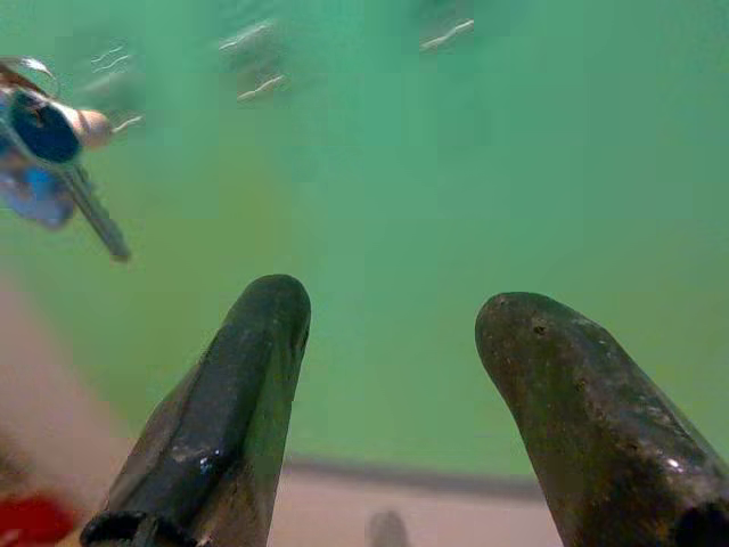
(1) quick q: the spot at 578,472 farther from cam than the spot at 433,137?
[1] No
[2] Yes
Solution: 1
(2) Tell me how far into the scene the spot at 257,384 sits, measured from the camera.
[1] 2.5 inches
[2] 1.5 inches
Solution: 1
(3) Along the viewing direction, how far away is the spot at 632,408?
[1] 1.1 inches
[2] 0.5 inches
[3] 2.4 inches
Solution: 3
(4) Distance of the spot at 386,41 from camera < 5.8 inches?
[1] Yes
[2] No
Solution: 2
